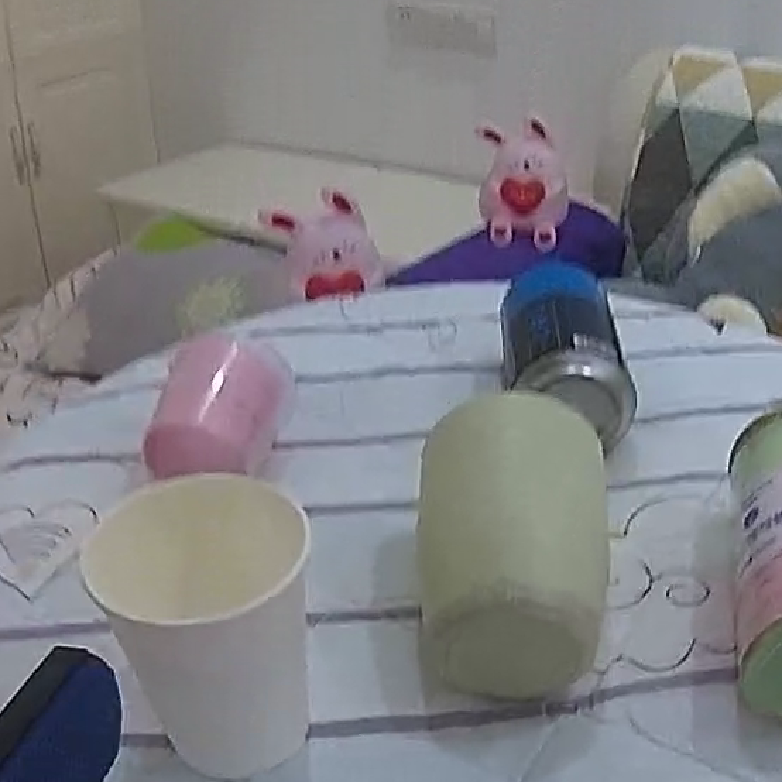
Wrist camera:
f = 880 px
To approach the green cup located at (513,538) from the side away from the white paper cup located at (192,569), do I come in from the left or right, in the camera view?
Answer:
right
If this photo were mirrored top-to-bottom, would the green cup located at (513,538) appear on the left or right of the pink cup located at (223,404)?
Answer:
right
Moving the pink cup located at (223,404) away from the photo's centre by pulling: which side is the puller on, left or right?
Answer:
left
